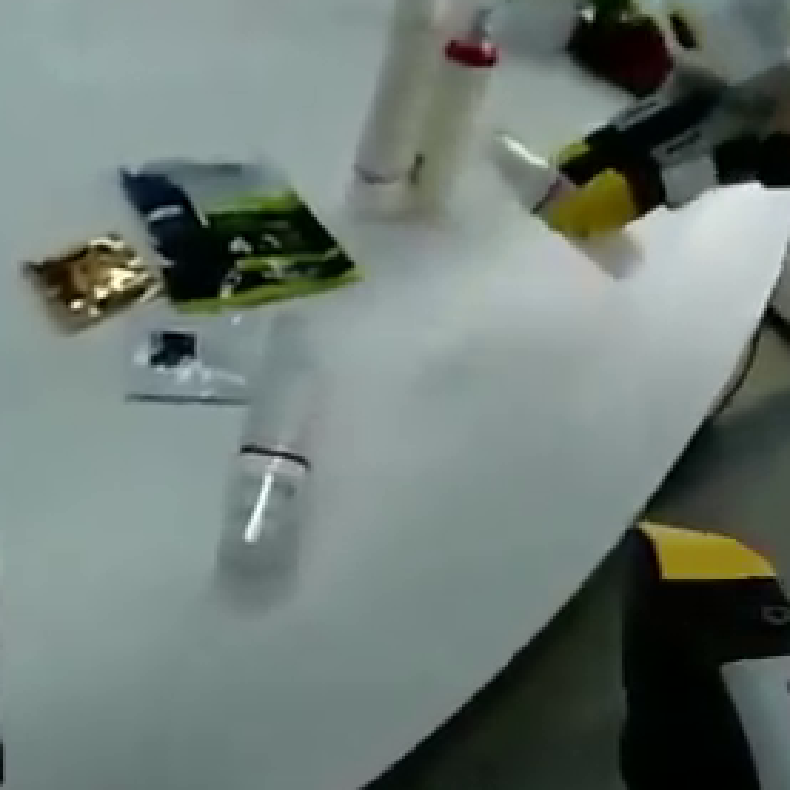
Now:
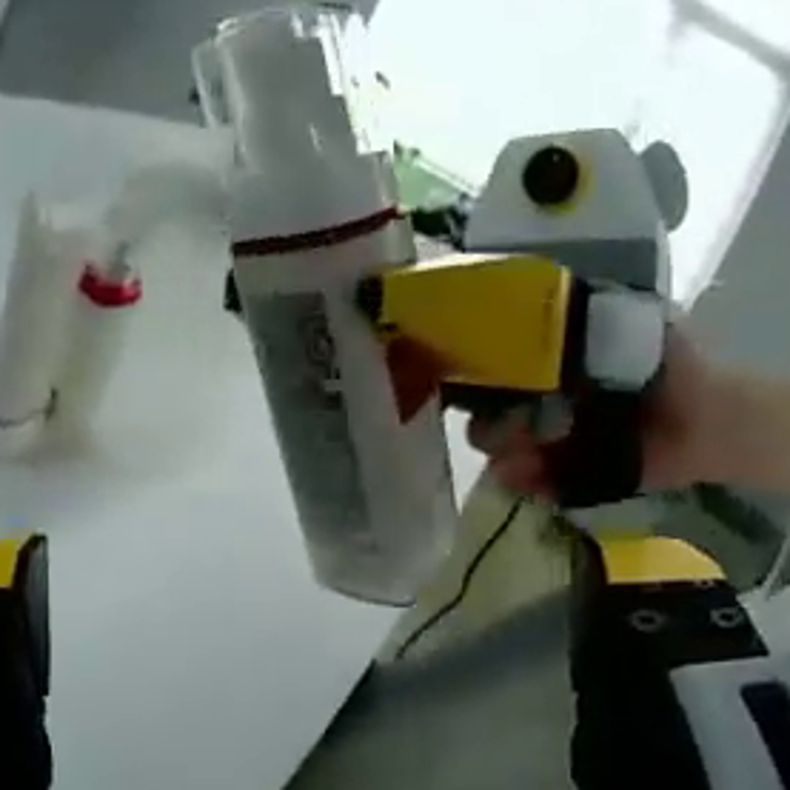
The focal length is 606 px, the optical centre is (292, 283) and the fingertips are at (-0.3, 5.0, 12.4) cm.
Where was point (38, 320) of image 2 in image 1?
[409, 81]
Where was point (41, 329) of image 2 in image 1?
[411, 89]
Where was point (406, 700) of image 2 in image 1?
[745, 439]
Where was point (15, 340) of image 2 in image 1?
[390, 99]
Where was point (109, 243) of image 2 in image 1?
[471, 9]
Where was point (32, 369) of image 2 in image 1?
[404, 126]
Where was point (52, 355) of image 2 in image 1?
[420, 115]
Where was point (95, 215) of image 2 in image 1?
out of view
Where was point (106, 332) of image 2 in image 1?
[470, 91]
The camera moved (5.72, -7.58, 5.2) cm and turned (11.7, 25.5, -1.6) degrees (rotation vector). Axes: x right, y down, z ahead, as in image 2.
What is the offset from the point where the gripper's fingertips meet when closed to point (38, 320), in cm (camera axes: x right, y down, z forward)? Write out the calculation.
Match in image 1: (409, 81)
Lens distortion: too large to triangulate
Estimated depth ≈ 32.1 cm
Right of the camera ≈ -14.4 cm
Down from the camera ≈ 2.1 cm
Offset = (right, down, depth) - fingertips = (-14.4, 2.1, 32.1) - (-0.3, 5.0, 12.4) = (-14.1, -2.9, 19.7) cm
Between the fingers? no
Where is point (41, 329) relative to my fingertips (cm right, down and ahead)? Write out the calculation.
Match in image 1: (411, 89)
Lens distortion: too large to triangulate
Estimated depth ≈ 32.6 cm
Right of the camera ≈ -14.4 cm
Down from the camera ≈ 2.6 cm
Offset = (right, down, depth) - fingertips = (-14.4, 2.6, 32.6) - (-0.3, 5.0, 12.4) = (-14.1, -2.4, 20.2) cm
Between the fingers? no
